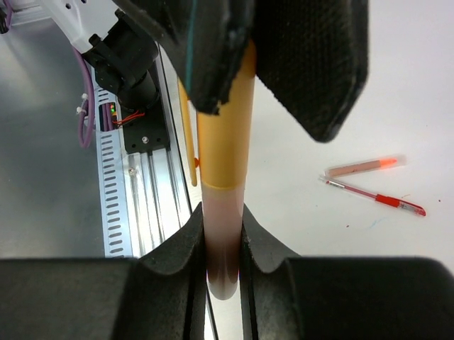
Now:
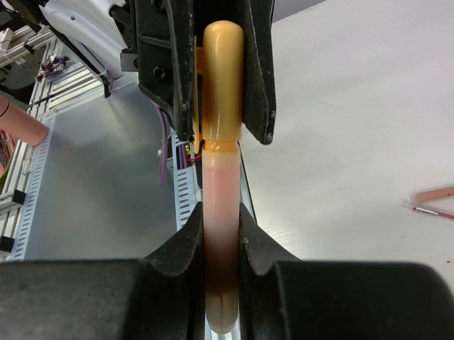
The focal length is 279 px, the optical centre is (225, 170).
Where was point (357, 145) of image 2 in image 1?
[285, 122]
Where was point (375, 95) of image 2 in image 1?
hidden
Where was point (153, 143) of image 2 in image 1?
[70, 98]
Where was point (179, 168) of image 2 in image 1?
[102, 130]
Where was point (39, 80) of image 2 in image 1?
out of view
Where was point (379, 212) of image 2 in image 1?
[299, 184]
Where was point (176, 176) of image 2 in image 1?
[100, 138]
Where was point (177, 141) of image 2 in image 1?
[102, 99]
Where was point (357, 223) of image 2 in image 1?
[281, 193]
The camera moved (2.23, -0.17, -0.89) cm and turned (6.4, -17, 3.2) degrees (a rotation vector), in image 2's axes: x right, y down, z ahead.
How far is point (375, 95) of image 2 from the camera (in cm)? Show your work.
In image 1: hidden, so can't triangulate
Estimated depth ≈ 43.8 cm
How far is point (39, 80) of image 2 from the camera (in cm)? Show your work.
In image 1: out of view, so can't triangulate
Estimated depth ≈ 85.1 cm
